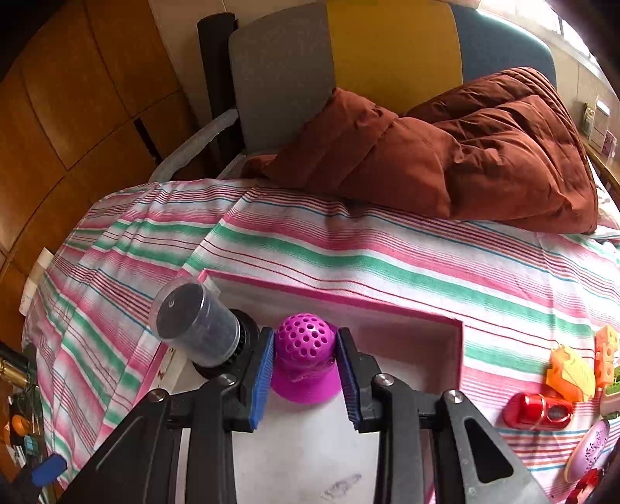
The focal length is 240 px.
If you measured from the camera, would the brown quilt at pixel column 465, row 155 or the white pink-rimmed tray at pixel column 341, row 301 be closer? Going with the white pink-rimmed tray.
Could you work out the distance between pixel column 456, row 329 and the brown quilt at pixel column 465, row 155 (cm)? They're about 17.2cm apart.
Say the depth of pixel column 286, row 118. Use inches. I'd say 27.1in.
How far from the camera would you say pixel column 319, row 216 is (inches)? Close to 9.3in.
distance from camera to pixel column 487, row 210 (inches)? Around 6.8in.
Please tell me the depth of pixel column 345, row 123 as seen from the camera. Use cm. The camera is 16.7cm from pixel column 345, row 123.
